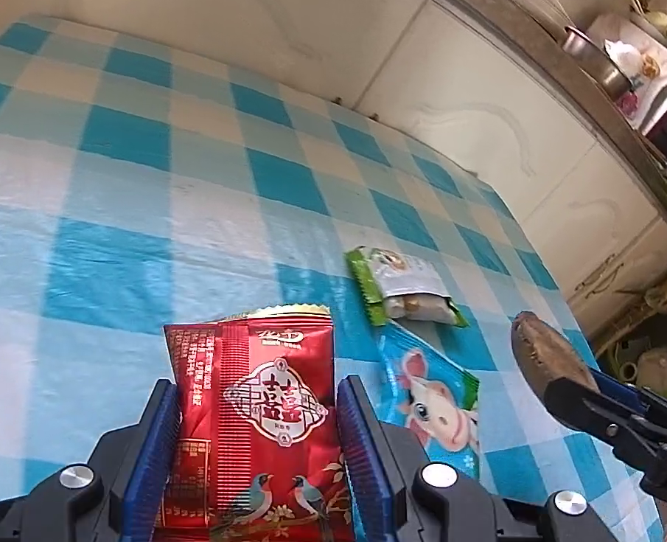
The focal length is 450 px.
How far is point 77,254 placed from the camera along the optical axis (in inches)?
6.70

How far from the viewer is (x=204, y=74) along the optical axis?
14.19 inches

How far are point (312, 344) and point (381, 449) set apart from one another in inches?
1.74

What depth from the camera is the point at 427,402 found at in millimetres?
212

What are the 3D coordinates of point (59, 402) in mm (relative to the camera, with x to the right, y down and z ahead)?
(-90, 45, 126)

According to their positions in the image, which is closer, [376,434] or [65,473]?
[65,473]

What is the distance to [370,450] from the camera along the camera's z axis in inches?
3.48

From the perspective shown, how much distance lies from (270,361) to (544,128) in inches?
24.20

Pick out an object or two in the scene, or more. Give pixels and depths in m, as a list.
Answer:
- red packet (257, 436): 0.105 m

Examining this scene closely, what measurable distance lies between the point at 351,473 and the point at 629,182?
88.4 cm

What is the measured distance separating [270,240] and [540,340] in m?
0.156

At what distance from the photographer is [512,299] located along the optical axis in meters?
0.394

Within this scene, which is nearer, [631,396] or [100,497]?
[100,497]

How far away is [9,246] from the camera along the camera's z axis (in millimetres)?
151

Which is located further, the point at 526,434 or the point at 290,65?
the point at 290,65

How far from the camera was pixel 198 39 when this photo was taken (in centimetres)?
38.2

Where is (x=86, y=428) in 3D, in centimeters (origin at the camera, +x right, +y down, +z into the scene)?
(-8.0, 5.3, 12.7)

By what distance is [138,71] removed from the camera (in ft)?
1.008
